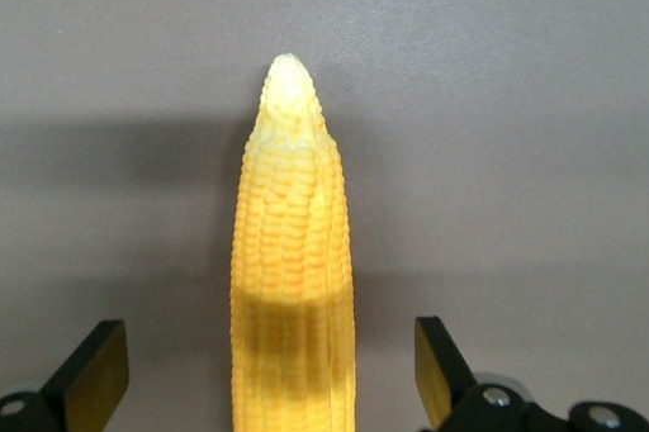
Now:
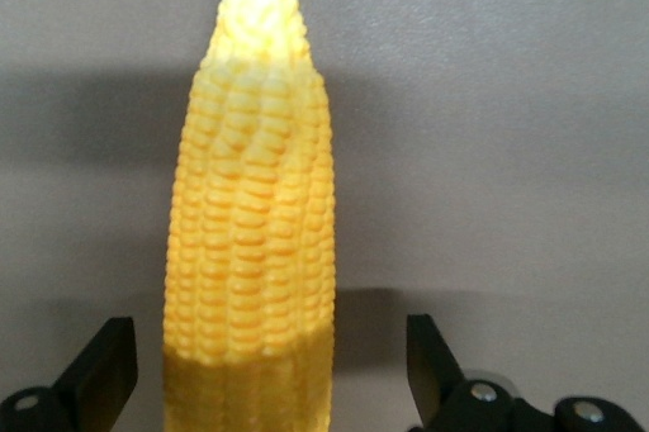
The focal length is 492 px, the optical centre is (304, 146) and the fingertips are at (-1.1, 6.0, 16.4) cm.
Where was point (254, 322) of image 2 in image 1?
[298, 317]
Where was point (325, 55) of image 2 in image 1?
[335, 111]
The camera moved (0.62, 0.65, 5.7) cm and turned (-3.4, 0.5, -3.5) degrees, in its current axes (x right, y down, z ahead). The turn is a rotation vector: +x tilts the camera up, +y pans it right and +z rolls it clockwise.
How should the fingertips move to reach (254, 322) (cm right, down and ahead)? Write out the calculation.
In image 1: (298, 317)
Lens distortion: small
Without the rotation = (298, 317) rotated by (3.4, -0.5, 3.5) degrees = (284, 284)
Disparity in y = 284 - 322 = -38 px
Pixels from centre = 284 - 146 = 138 px
Depth = (focal length × move down - pixels from centre × move ahead) / disparity = (492 × 0.65 - 138 × 5.7) / (-38) = (319.8 - 786.6) / (-38) = -466.8 / (-38) = 12.3 cm
Right of the camera = (x - centre x) × depth / focal length = (254 - 304) × 12.3 / 492 = -1.2 cm
Down from the camera = (y - centre y) × depth / focal length = (322 - 146) × 12.3 / 492 = 4.4 cm
From the fingertips = (right, down, depth) - fingertips = (-1.2, 4.4, 12.3) - (-1.1, 6.0, 16.4) = (-0.1, -1.6, -4.1) cm
Between the fingers? no
